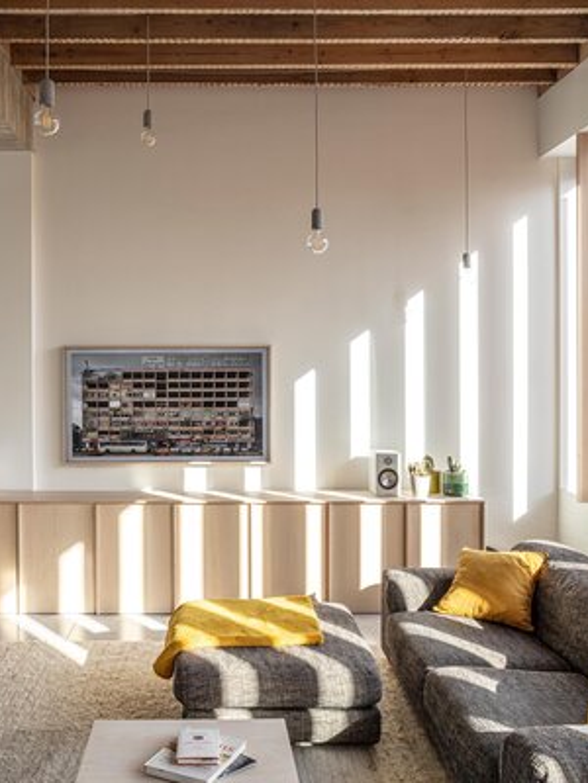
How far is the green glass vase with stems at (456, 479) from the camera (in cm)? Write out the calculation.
Opposite edges: (451, 456), (452, 497)
Real size ~ 28.1 cm
Apparent size = sqrt((452 - 451)**2 + (497 - 456)**2) = 41 px
Focal length ~ 970 px
Depth = focal length * real size / apparent size = 970 * 28.1 / 41 = 664.8 cm
